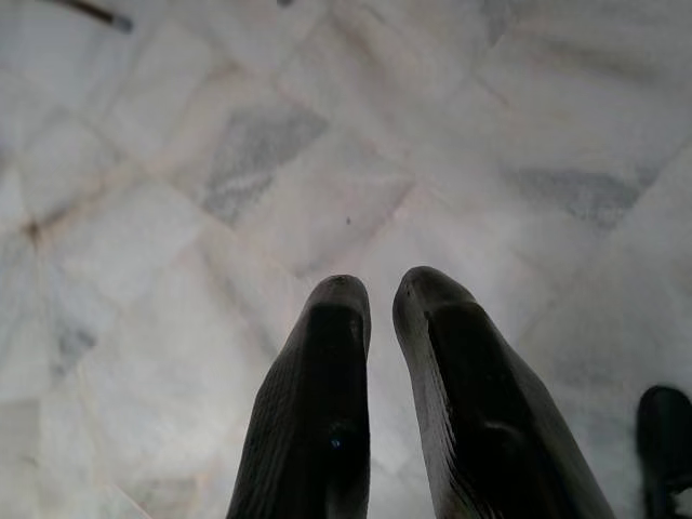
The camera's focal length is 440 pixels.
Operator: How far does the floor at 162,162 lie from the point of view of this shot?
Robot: About 83.1 cm from the camera.
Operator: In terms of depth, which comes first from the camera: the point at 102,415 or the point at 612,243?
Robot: Closer: the point at 612,243
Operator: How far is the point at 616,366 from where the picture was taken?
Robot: Somewhere near 62.6 cm.
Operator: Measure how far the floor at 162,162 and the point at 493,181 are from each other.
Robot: ~60.3 cm
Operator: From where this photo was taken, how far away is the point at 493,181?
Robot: Maybe 71.0 cm.
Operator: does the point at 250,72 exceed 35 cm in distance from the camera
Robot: yep
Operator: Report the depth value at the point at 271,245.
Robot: Somewhere near 76.2 cm.
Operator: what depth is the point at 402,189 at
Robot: Roughly 72.9 cm.
